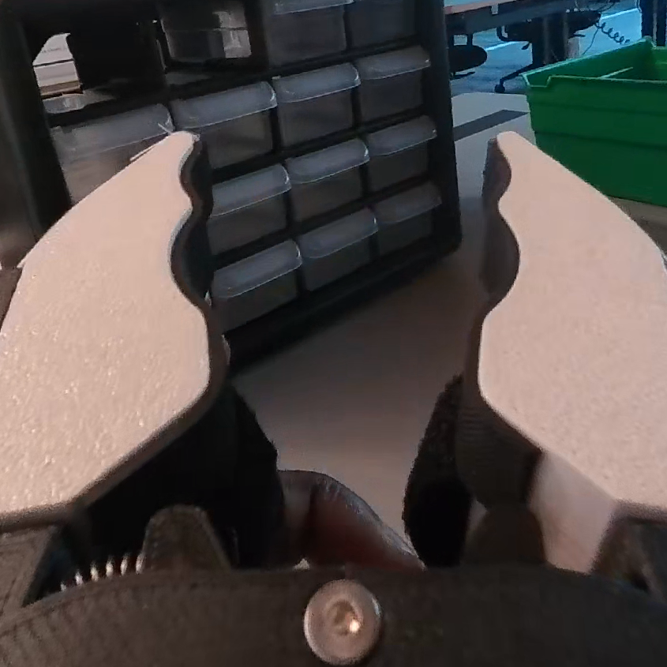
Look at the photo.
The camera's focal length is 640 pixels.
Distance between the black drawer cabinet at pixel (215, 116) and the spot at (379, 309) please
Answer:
164 mm
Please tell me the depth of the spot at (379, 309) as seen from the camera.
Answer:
408 mm
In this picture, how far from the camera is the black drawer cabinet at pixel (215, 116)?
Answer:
305 mm
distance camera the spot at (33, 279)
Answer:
89 mm
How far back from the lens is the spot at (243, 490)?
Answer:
164 mm
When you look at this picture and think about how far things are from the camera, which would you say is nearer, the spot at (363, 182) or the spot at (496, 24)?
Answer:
the spot at (363, 182)
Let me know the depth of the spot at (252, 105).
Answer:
315 mm
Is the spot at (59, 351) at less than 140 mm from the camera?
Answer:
yep
